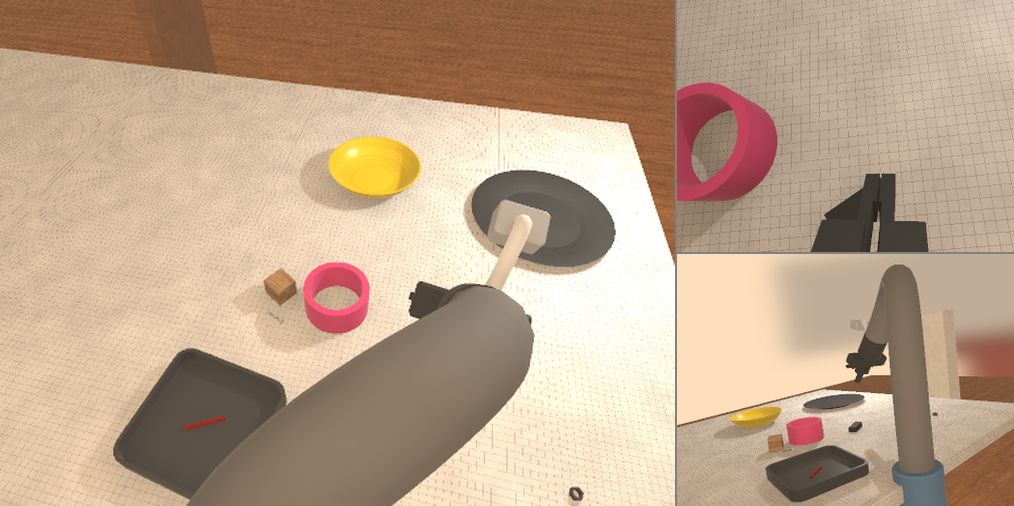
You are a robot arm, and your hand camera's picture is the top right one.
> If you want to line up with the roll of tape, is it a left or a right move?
left
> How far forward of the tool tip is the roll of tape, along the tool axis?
12.6 cm
